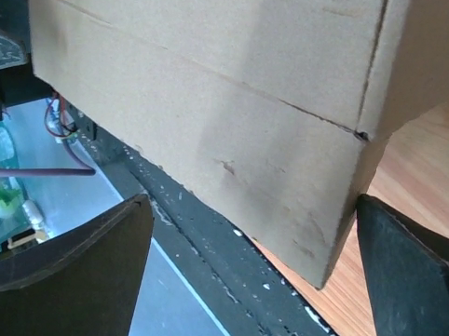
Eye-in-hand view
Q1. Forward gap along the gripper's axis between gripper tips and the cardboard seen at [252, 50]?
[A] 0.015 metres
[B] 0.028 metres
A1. B

